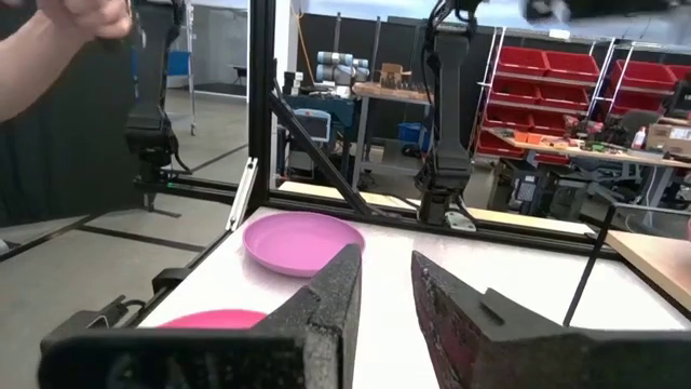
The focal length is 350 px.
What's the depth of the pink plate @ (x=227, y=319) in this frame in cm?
About 37.9 centimetres
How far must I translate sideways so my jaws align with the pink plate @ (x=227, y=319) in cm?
14.0 centimetres to the left
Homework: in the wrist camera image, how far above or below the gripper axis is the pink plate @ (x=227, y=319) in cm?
20.2 centimetres down
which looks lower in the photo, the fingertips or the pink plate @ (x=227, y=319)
The pink plate @ (x=227, y=319)
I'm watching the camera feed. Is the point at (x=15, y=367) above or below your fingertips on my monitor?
Below
